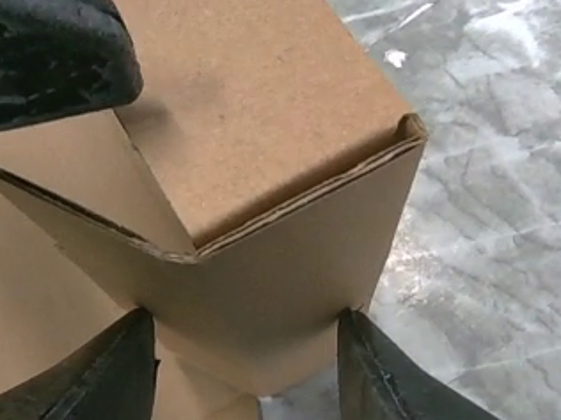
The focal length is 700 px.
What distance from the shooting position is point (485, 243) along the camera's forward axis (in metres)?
0.20

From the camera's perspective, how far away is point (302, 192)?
8.0 centimetres

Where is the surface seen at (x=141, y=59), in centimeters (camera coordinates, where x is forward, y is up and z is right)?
(8.6, 1.8, -1.7)

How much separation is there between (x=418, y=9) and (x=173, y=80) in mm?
163

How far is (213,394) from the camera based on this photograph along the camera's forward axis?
0.20 meters

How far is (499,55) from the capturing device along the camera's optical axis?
0.22 meters

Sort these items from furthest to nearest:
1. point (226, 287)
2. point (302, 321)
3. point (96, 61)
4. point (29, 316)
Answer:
1. point (29, 316)
2. point (302, 321)
3. point (226, 287)
4. point (96, 61)

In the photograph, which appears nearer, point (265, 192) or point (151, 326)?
point (265, 192)

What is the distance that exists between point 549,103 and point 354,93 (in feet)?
0.49

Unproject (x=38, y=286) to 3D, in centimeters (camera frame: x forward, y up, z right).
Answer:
(22.4, -2.5, -7.9)

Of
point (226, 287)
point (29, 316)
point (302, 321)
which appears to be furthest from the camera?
point (29, 316)

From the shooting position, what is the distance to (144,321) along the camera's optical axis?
134 millimetres

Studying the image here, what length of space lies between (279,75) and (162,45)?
0.050 ft

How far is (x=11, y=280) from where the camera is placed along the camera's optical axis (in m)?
0.23

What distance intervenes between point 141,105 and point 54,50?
1.8 centimetres

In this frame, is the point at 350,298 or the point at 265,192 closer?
the point at 265,192

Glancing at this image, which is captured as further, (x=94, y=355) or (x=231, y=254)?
(x=94, y=355)

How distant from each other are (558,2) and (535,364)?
0.11 meters

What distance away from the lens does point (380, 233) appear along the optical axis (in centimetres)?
10.7

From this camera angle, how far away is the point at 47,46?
2.62 inches

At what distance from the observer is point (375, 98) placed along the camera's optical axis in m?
0.08

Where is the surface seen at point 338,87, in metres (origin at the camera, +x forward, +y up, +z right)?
(0.082, 0.014, 0.007)
